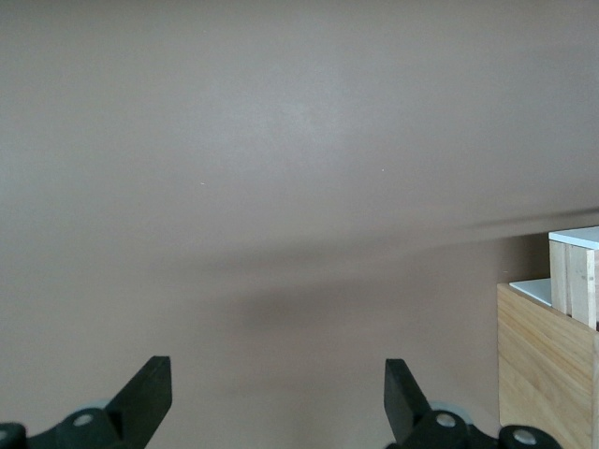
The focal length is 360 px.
If I drew a straight line from the spot at (120,50) to the wooden box at pixel (547,369), how long would it be? Reply in plain English. Best guess: 0.748 metres.
If I drew a straight line from the white panel at pixel (576,238) to the spot at (206,409), how long would it be? Reply in plain English. Best guess: 0.600 metres.
If I drew a straight line from the spot at (418,118) to the spot at (342,301), how long would it be? Reply in plain English. Best guess: 0.309 metres.
If I drew a straight line from the spot at (193,383) to the spot at (111,118), how long would it be? Reply in plain English. Best guess: 0.441 metres.
